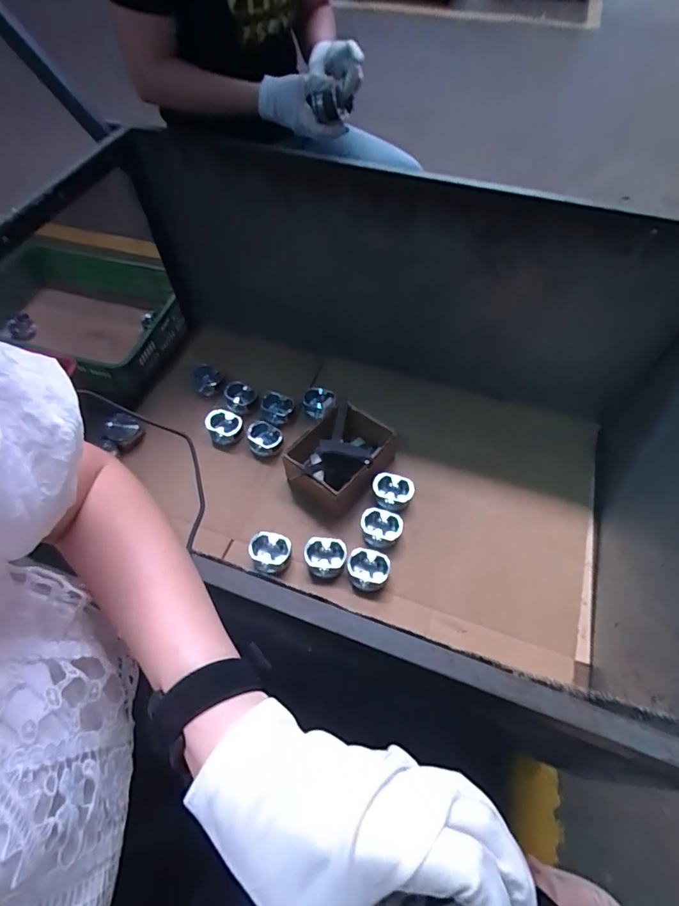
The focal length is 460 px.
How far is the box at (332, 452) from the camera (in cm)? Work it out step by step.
Endpoints: (290, 484), (363, 413)
Real size ≈ 21.9 cm
Size in the image = √((363 - 290)² + (484 - 413)²) = 102 px
Depth = focal length · real size / size in the image = 460 · 21.9 / 102 = 98.8 cm
